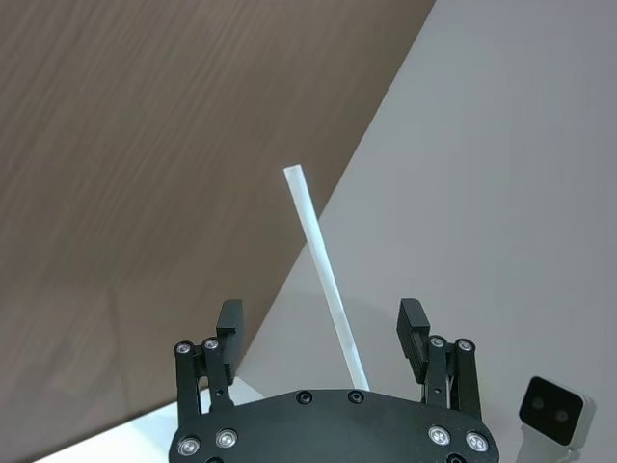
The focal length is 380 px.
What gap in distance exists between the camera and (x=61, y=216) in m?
0.270

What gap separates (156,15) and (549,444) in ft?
1.410

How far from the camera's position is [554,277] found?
0.594 m

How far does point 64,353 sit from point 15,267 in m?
0.117

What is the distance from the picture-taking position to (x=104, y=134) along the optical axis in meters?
0.269

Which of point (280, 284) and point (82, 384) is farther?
point (280, 284)

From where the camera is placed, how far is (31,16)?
199 millimetres

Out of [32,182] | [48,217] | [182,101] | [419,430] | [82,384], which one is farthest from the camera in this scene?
[82,384]

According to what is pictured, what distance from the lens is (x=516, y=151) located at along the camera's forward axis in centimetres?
63.2

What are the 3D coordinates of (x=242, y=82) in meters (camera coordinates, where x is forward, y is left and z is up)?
(0.367, 0.063, 0.147)

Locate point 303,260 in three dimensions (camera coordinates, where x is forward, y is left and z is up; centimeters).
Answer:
(74.8, 0.9, -5.3)

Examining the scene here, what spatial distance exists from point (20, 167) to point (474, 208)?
0.623 m

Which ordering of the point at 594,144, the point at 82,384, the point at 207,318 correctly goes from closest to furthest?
the point at 82,384 → the point at 207,318 → the point at 594,144

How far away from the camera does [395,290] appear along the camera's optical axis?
0.689 metres

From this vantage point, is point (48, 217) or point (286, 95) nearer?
point (48, 217)

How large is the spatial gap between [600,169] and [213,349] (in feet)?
2.220

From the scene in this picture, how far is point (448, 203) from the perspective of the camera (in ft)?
2.187

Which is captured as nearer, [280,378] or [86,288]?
[86,288]

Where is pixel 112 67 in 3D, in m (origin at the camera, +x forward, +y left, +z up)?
(0.250, 0.130, 0.111)

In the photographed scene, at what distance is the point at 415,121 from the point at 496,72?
15.4 centimetres

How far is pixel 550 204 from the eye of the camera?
0.606 metres

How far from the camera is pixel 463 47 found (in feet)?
2.234

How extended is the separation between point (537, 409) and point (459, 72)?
0.577m
